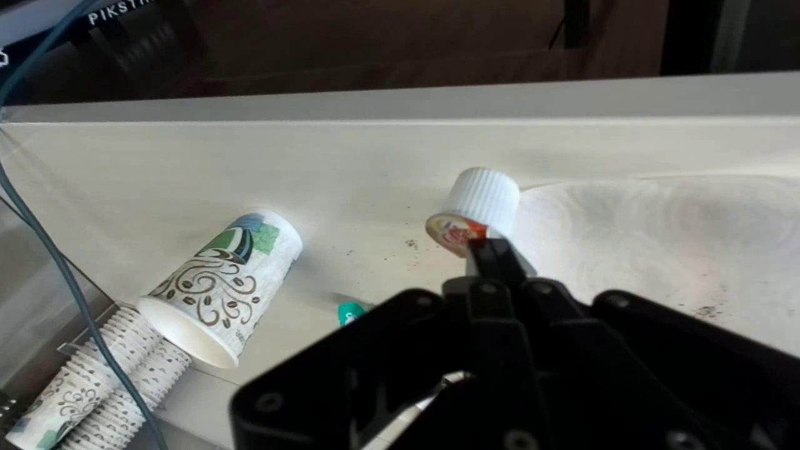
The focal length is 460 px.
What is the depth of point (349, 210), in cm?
34.2
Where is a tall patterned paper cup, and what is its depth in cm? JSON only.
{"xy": [204, 308], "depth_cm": 32.2}
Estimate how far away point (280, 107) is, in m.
0.32
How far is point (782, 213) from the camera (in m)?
0.21
